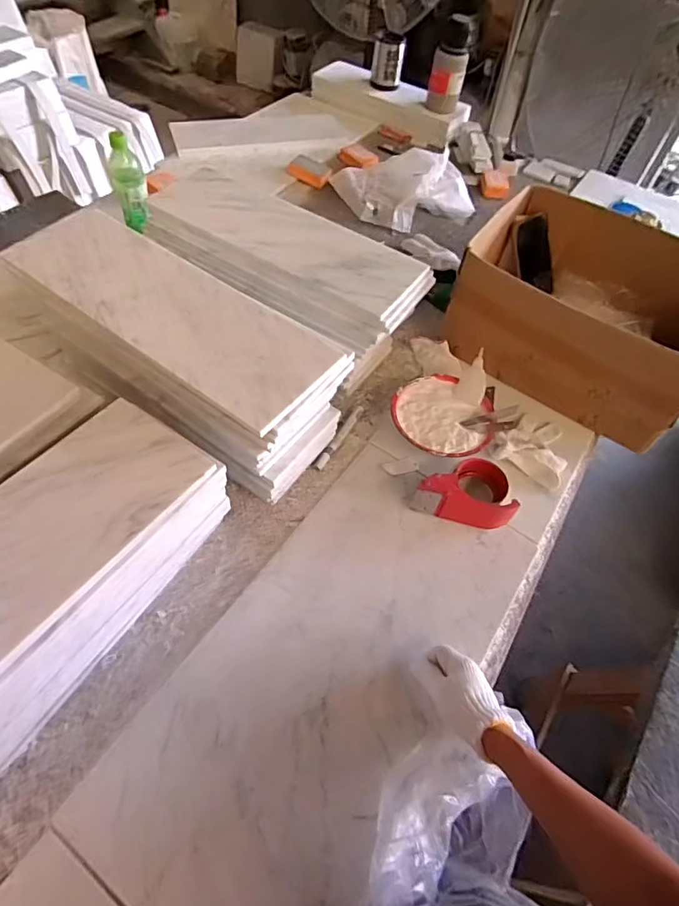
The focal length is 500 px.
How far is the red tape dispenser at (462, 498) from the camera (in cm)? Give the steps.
Edge pixels: (420, 482), (519, 509)
True span ≈ 15.3 cm
Apparent span = √((519 − 420)² + (509 − 482)²) = 103 px
Depth = focal length × true span / apparent span = 500 × 15.3 / 103 = 74.3 cm
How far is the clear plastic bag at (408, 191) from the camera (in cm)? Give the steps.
Edge pixels: (350, 210), (462, 176)
True span ≈ 28.0 cm
Apparent span = √((462 − 350)² + (210 − 176)²) = 117 px
Depth = focal length × true span / apparent span = 500 × 28.0 / 117 = 119.7 cm
